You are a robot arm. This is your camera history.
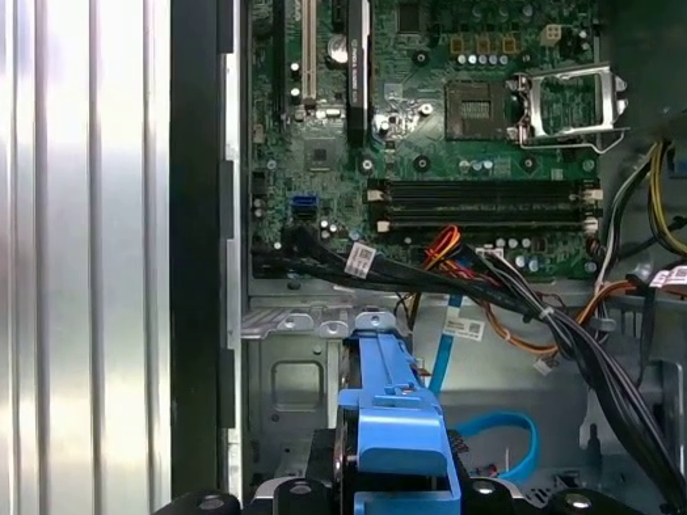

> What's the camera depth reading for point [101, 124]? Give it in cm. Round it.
38
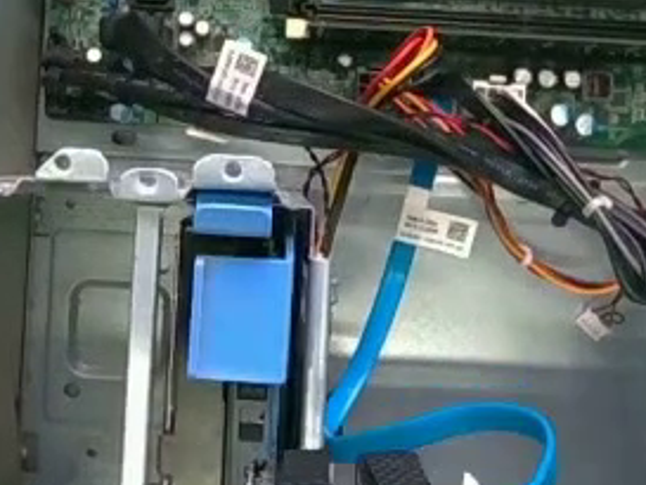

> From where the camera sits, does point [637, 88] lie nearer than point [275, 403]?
No
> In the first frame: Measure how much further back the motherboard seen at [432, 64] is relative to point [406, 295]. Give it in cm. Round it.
5
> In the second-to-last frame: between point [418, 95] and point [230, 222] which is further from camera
point [418, 95]
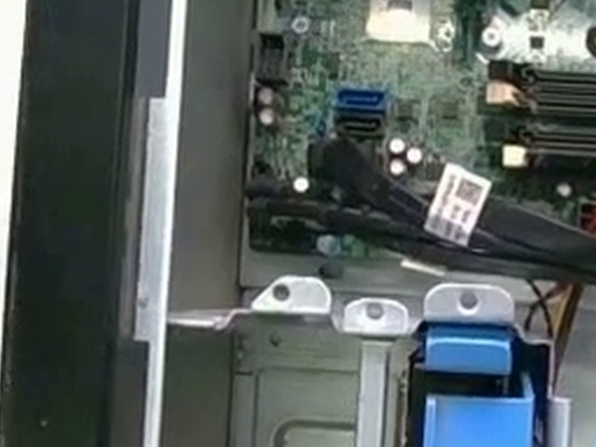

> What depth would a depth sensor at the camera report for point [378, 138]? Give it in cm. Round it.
32
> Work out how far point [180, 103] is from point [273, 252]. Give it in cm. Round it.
16
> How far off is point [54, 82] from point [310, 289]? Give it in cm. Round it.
6
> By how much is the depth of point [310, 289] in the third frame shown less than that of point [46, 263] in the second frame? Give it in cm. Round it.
17
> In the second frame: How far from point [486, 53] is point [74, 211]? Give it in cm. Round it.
16
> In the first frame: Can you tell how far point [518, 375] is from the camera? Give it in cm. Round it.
38
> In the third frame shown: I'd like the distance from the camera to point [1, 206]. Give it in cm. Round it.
37
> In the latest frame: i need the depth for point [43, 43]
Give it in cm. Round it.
18
